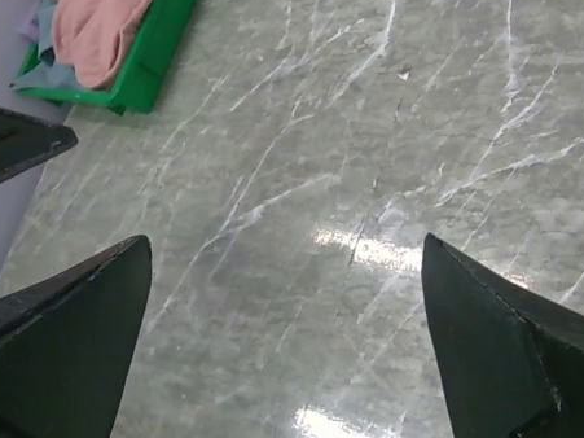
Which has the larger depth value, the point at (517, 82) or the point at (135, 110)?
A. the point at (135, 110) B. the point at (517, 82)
A.
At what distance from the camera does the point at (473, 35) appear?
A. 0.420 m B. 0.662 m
A.
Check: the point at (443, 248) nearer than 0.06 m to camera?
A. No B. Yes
A.
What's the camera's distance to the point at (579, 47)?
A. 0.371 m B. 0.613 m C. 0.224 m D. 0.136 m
A.
